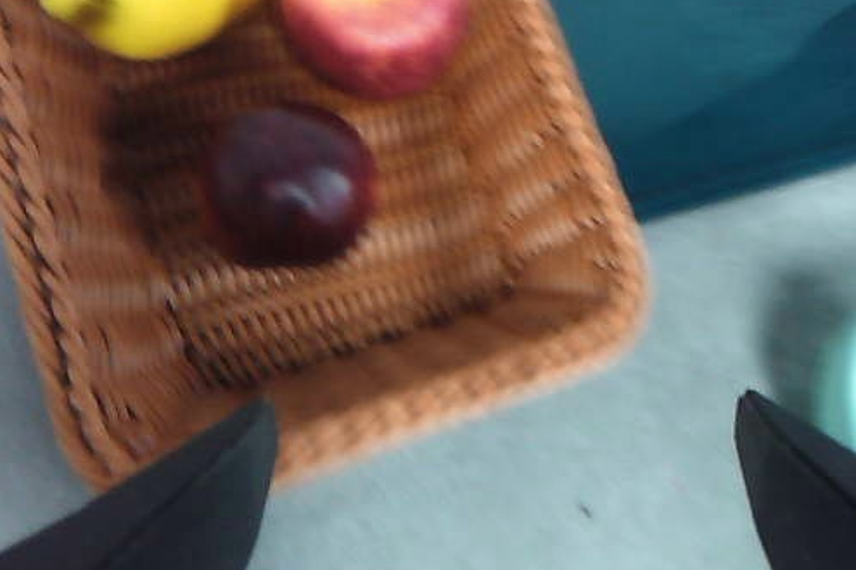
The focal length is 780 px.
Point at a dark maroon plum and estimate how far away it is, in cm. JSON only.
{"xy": [291, 171], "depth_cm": 24.9}
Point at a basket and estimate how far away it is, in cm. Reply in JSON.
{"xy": [490, 284], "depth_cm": 32.6}
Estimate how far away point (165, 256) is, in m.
0.291
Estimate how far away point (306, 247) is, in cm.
26.5
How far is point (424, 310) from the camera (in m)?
0.314
